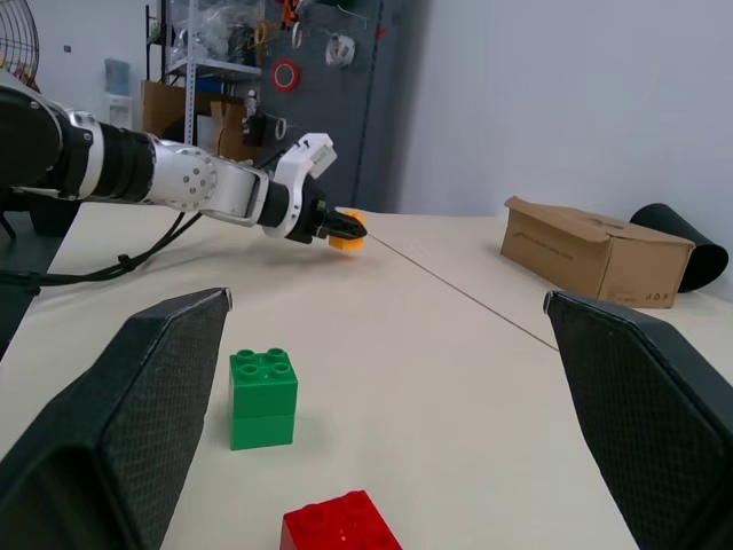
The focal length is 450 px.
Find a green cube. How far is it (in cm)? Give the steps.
Location: (265, 397)
Opposite edges: (230, 384), (297, 382)
Size in the image = sqrt((297 - 230)^2 + (384 - 382)^2) = 67 px
Real size: about 3.2 cm
Depth = focal length * real size / size in the image = 450 * 3.2 / 67 = 21.5 cm
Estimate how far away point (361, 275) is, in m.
0.502
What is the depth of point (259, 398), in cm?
21.9
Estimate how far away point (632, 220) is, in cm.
70.7
